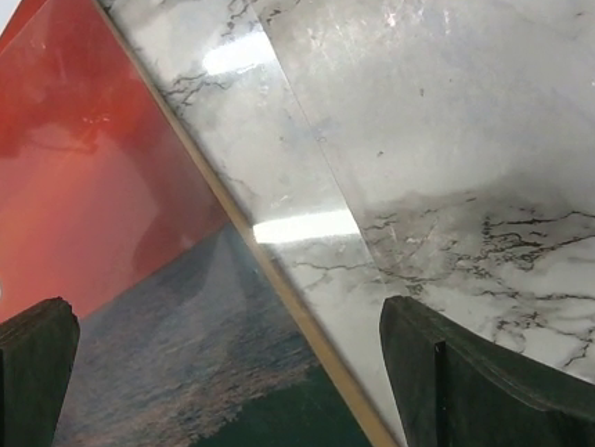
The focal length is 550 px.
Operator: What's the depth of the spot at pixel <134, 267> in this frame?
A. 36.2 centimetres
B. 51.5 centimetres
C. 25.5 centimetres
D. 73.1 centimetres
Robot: C.
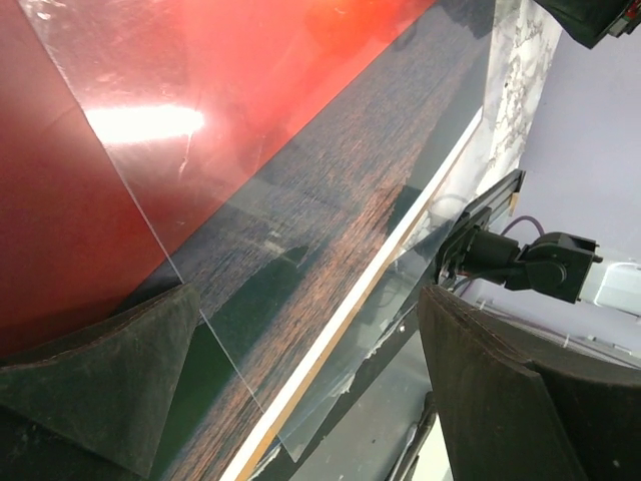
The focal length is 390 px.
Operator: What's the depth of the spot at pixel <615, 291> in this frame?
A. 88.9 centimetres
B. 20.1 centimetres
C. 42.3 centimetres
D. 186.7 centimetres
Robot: C.
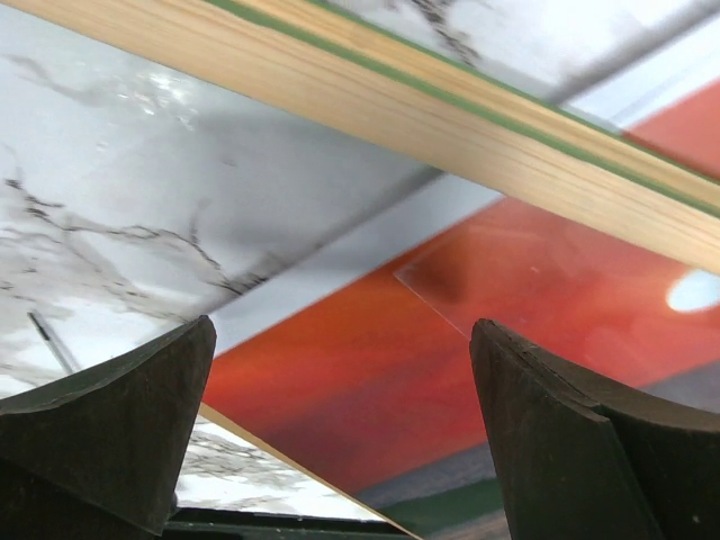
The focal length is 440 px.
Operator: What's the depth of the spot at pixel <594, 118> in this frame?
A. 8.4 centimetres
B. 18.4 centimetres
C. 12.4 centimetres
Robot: C.
